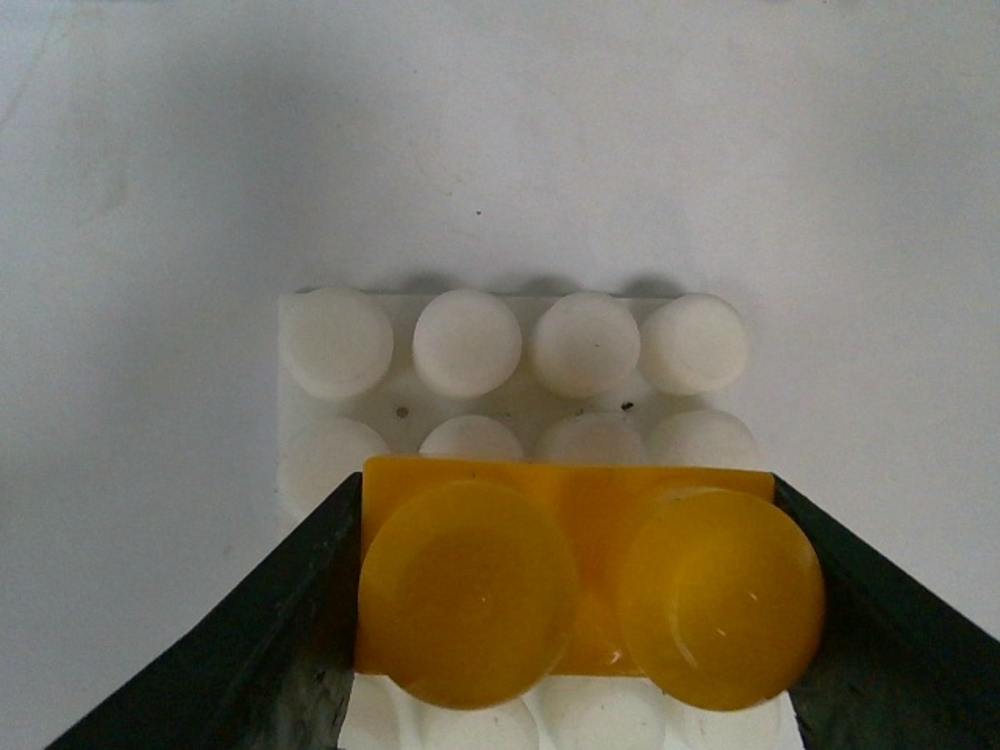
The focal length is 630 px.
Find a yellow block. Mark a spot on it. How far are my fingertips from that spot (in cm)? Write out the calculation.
Where the fingertips would meet: pixel (562, 497), depth: about 10.2 cm
Yellow block: pixel (571, 586), depth: about 7.5 cm
Ahead = object depth - fingertip depth = 7.5 - 10.2 = -2.7 cm
Right of the fingertips: about -0.2 cm
Down from the fingertips: about 0.6 cm
Total distance = sqrt(ahead^2 + right^2 + down^2) = sqrt((-2.7)^2 + (-0.2)^2 + 0.6^2) = 2.8 cm
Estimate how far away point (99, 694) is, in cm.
14.6
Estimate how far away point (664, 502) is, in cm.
8.2
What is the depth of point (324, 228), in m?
0.173
